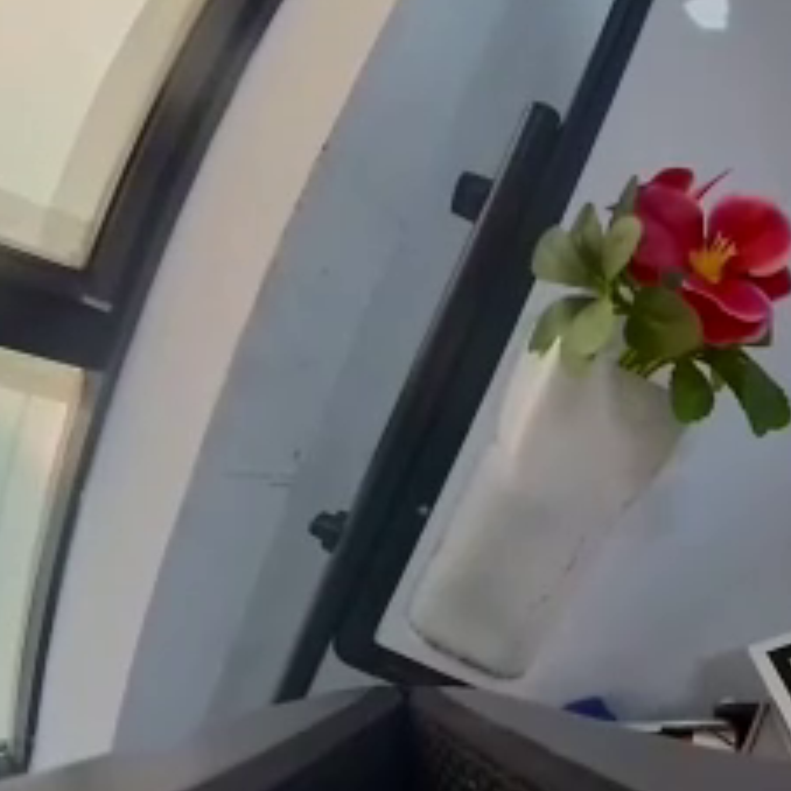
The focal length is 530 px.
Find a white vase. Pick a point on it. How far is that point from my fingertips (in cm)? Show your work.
Where the fingertips would meet: at (458, 669), depth ≈ 11.0 cm
White vase: at (582, 435), depth ≈ 20.4 cm
Ahead = object depth − fingertip depth = 20.4 − 11.0 = 9.4 cm
Right of the fingertips ≈ 5.5 cm
Down from the fingertips ≈ -5.0 cm
Distance = √(ahead² + right² + down²) = √(9.4² + 5.5² + (-5.0)²) = 12.0 cm
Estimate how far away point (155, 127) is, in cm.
50.4
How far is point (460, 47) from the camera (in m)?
0.393
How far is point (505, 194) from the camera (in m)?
0.254
